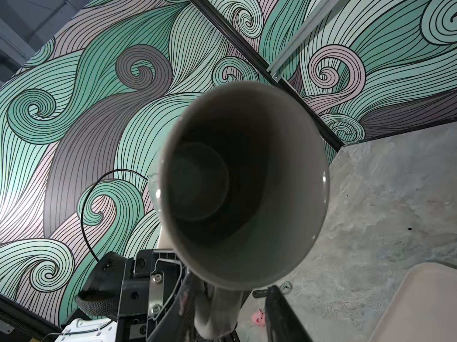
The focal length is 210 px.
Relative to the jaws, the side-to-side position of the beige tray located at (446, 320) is 30.2 cm right.
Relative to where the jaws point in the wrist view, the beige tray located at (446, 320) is 20.0 cm down.
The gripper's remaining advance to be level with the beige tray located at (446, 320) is 11.1 cm.
